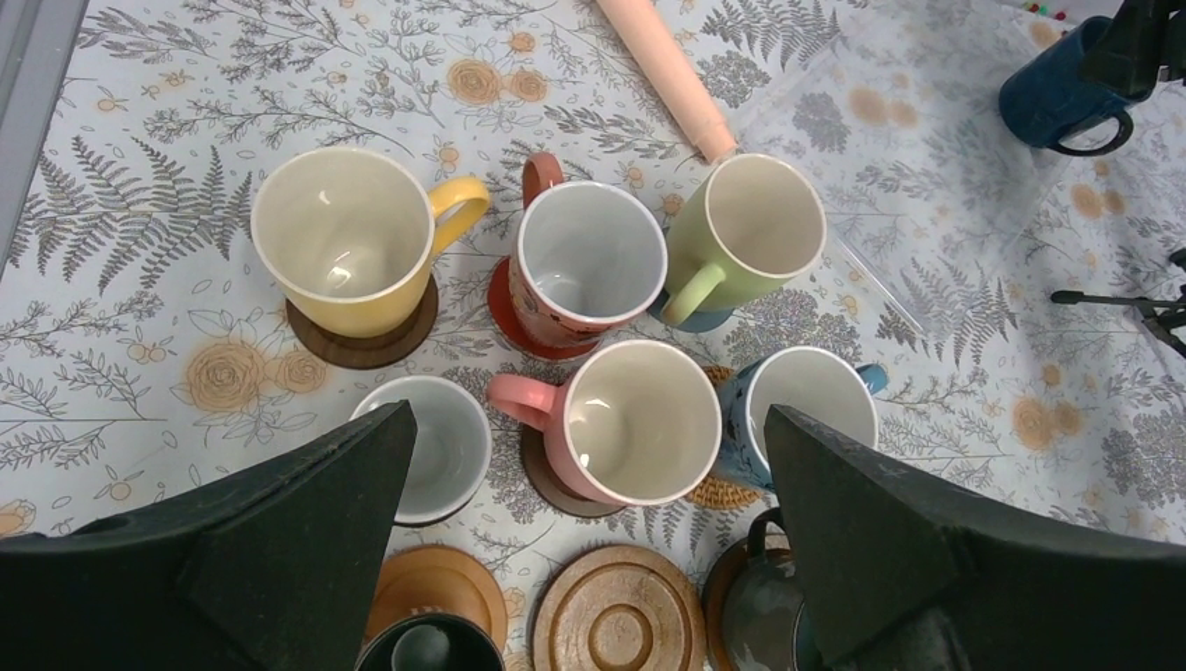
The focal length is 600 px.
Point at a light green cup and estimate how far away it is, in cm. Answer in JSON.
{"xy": [747, 236], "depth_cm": 42.8}
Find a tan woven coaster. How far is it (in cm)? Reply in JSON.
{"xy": [718, 495], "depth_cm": 40.6}
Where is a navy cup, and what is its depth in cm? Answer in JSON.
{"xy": [1056, 105], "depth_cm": 55.2}
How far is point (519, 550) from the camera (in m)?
0.367
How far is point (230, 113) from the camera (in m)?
0.388
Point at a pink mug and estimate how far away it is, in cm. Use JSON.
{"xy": [628, 420], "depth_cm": 39.0}
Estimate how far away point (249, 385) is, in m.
0.349
